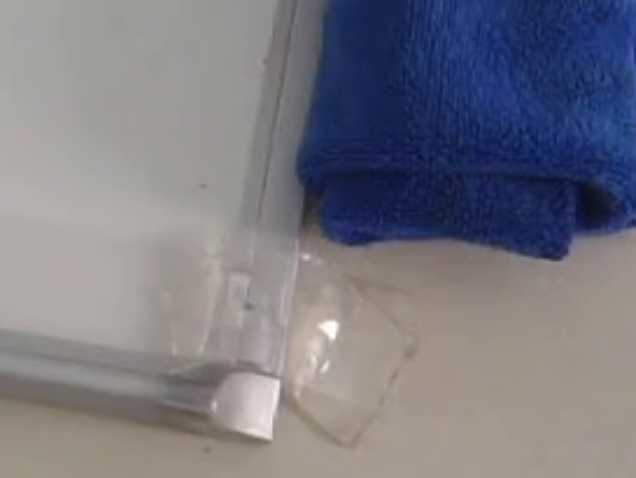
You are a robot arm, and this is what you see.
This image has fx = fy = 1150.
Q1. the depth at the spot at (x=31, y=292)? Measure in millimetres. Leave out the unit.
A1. 259

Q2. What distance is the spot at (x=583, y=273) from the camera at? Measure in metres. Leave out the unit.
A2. 0.272

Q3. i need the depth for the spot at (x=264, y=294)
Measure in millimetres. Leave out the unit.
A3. 259

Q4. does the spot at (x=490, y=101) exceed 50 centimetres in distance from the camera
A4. No

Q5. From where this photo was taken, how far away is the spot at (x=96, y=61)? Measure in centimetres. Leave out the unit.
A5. 27.5

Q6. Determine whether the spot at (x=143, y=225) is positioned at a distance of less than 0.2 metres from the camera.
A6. No

